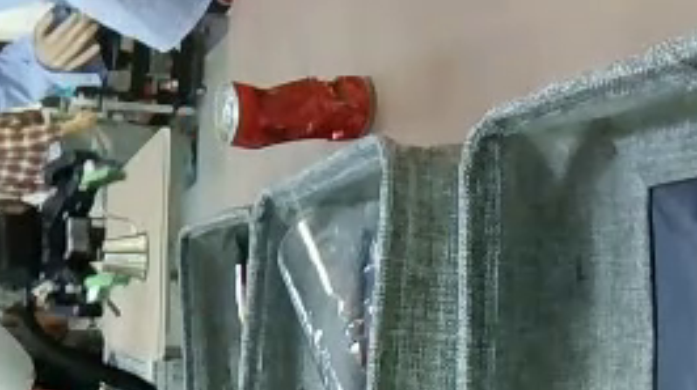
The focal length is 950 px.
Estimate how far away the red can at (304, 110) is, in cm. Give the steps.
Actual span ≈ 12.6 cm
Endpoints: (215, 118), (372, 104)
Apparent span = sqrt((372 - 215)^2 + (118 - 104)^2) = 158 px
Depth = focal length * actual span / apparent span = 950 * 12.6 / 158 = 75.8 cm
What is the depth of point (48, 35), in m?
1.29
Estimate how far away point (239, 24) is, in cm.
119.1
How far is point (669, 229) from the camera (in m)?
0.40
